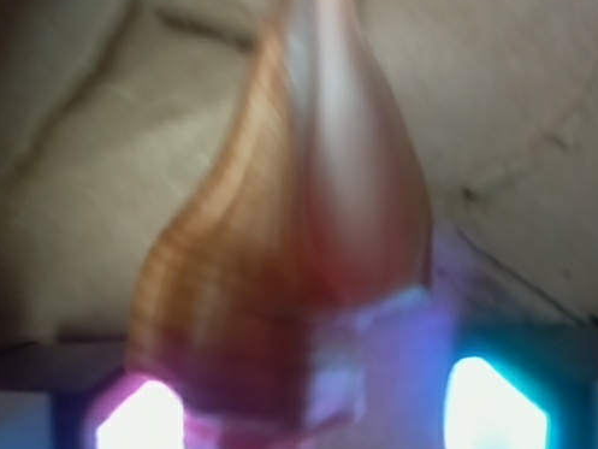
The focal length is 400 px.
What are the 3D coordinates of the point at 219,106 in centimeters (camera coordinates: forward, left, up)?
(7.1, 1.4, 2.1)

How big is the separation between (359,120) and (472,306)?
38mm

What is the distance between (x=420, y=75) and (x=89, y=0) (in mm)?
57

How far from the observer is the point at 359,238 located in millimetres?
67

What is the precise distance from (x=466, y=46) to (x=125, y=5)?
57 mm

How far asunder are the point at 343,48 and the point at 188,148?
3.2cm

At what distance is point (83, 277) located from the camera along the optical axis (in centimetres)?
7.5

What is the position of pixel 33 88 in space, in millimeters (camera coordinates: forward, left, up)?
(66, 46, 24)

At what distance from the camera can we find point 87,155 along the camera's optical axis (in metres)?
0.07

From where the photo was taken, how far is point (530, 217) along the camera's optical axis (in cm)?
6.5

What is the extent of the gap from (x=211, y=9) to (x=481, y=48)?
0.04m

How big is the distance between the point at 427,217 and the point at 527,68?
2.9 cm

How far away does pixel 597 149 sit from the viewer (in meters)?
0.06

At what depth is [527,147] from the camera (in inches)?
2.49

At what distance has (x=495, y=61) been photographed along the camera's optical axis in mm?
62

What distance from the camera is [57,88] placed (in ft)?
0.22

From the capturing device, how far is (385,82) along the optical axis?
66 mm

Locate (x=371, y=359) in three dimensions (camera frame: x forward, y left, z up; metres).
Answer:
(0.073, -0.013, -0.025)
